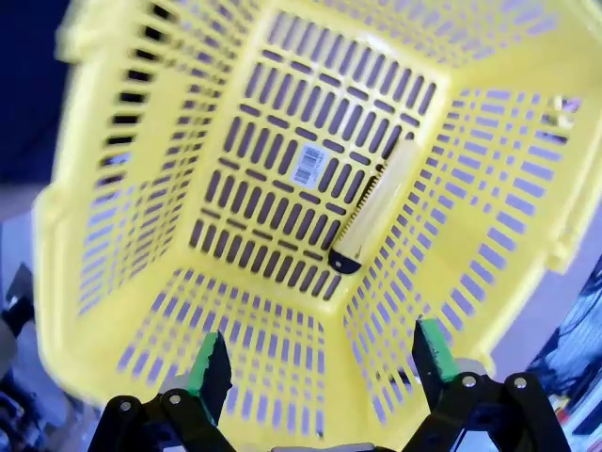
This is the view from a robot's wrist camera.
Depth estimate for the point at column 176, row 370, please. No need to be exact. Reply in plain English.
The range from the camera to the point at column 176, row 370 is 23 cm.
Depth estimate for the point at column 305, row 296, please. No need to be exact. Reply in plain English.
The range from the camera to the point at column 305, row 296 is 36 cm.
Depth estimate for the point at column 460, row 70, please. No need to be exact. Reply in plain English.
The range from the camera to the point at column 460, row 70 is 25 cm.
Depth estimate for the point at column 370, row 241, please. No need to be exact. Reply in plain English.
The range from the camera to the point at column 370, row 241 is 33 cm.
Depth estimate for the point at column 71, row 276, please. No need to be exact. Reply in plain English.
The range from the camera to the point at column 71, row 276 is 17 cm.
